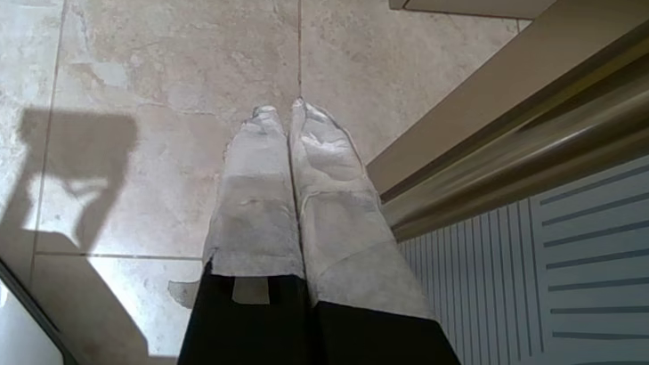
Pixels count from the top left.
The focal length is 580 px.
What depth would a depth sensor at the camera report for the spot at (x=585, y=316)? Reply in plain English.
The spot at (x=585, y=316) sits about 0.295 m away.
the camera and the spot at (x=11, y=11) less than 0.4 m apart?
No.
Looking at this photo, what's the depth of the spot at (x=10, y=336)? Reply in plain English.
The spot at (x=10, y=336) sits about 0.435 m away.
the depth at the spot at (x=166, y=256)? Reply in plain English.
Approximately 0.719 m.
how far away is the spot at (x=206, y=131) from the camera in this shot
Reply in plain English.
Maybe 0.763 m.
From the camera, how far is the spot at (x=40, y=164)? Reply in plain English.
Roughly 0.702 m from the viewpoint.
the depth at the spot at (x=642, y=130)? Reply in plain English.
Roughly 0.166 m from the viewpoint.
